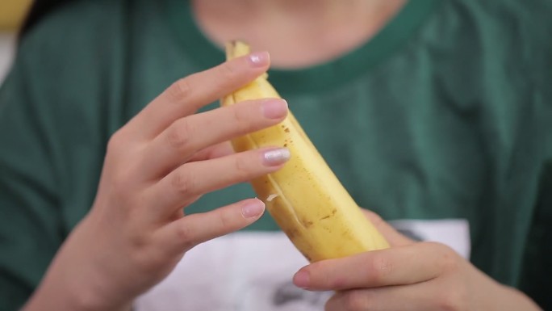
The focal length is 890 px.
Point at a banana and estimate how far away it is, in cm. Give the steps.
Pixel: (303, 185)
Opposite edges: (227, 44), (346, 254)
Size in pixels = sqrt((346 - 227)^2 + (254 - 44)^2) = 241 px
Actual size: about 14.3 cm
Depth = focal length * actual size / size in pixels = 890 * 14.3 / 241 = 52.8 cm
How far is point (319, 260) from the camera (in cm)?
53.1
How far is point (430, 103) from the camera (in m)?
0.719
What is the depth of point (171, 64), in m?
0.758
